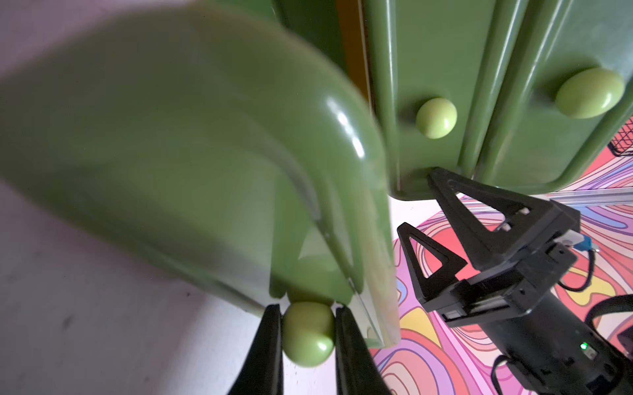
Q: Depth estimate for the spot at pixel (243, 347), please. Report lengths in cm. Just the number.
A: 11.8
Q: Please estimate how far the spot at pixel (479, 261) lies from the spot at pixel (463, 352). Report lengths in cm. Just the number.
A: 58.2
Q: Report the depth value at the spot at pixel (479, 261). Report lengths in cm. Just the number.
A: 14.5
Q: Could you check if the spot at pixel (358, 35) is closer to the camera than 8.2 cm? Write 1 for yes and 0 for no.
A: 0
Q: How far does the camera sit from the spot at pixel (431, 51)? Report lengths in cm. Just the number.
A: 11.9
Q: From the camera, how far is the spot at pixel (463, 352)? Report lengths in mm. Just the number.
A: 551
